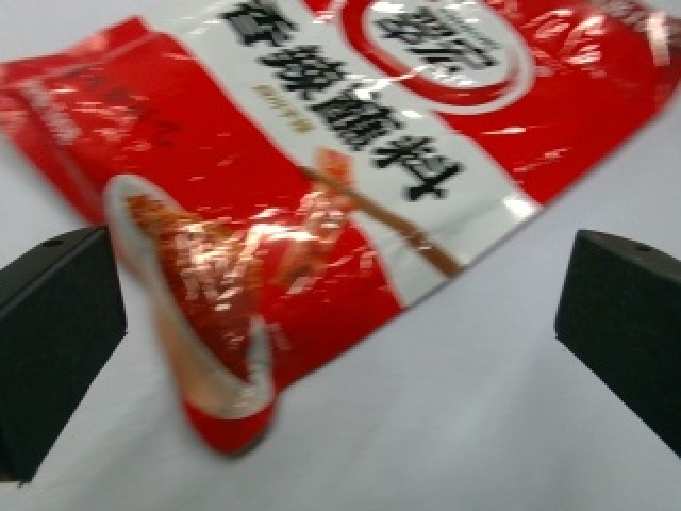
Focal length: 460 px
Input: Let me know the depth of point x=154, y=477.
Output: Approximately 4.6 inches
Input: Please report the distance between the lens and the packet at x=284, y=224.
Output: Approximately 5.2 inches
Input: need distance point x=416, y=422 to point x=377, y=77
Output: Approximately 4.6 inches
